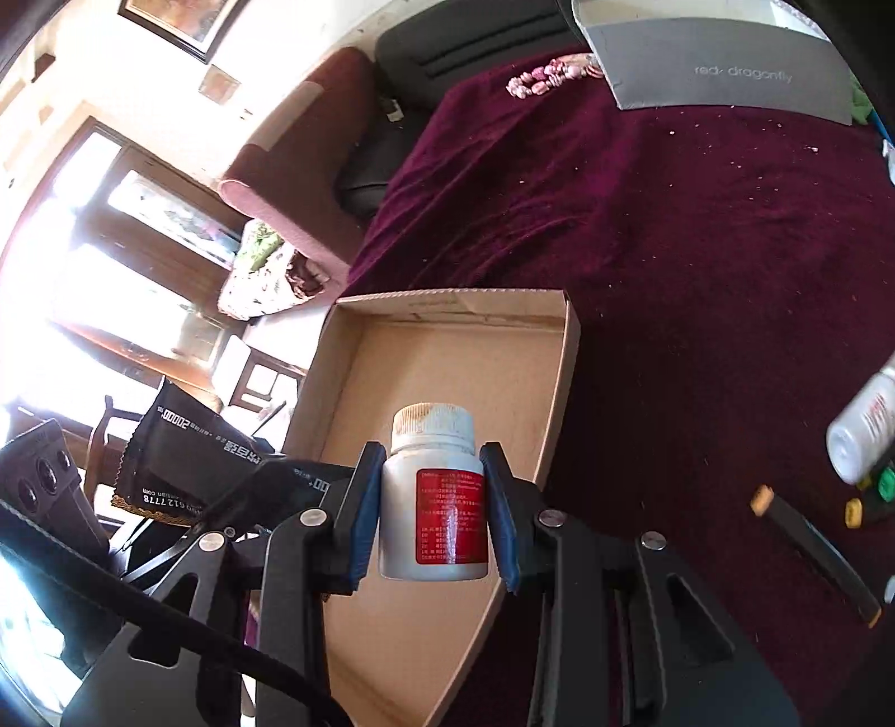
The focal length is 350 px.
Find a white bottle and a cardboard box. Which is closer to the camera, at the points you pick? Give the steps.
White bottle: pixel (433, 518), depth ≈ 8.6 cm
Cardboard box: pixel (495, 354), depth ≈ 21.9 cm
Compare the depths: 8.6 < 21.9
Closer: white bottle
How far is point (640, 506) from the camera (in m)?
0.14
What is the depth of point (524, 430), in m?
0.19
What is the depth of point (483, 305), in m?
0.21
